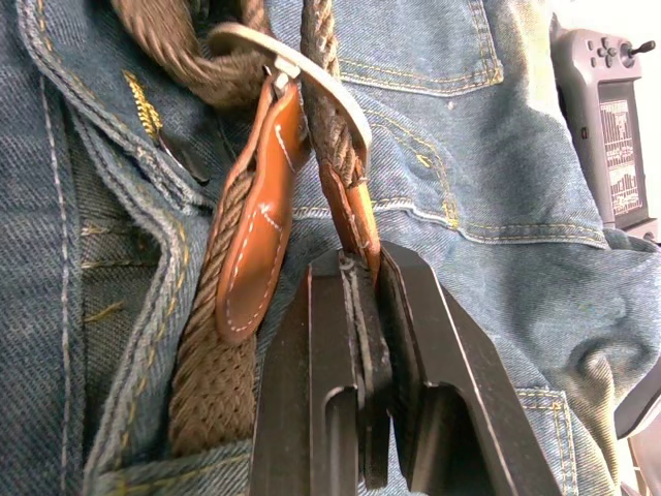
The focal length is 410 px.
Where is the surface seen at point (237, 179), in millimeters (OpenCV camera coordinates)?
(-19, -13, 82)

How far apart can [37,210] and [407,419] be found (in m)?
0.083

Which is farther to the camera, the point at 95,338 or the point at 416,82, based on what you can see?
the point at 416,82

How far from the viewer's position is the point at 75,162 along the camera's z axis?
0.297 feet

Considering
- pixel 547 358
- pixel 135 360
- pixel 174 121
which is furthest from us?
pixel 547 358

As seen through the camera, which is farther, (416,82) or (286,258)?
(416,82)

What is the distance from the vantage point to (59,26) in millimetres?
88

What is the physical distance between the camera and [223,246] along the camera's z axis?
0.081m

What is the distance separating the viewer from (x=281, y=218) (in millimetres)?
89

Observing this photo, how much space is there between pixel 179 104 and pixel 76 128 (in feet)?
0.095

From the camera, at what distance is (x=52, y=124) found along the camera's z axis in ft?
0.292

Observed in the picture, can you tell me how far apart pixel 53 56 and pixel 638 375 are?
0.243 metres

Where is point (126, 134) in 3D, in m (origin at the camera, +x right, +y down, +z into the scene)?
(-0.044, -0.024, 0.088)

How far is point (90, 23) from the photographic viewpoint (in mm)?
96

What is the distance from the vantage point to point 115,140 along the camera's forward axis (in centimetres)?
8.7

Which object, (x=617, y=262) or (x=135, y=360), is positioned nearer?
(x=135, y=360)

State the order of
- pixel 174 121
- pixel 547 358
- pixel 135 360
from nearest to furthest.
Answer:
pixel 135 360 < pixel 174 121 < pixel 547 358

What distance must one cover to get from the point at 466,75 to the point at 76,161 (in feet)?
0.608

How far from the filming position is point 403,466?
0.066 metres

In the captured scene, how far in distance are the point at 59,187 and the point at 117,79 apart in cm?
3.0

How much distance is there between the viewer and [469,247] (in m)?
0.190

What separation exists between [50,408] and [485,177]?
194 mm

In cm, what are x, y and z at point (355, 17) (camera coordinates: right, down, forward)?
(1.1, -9.9, 17.5)
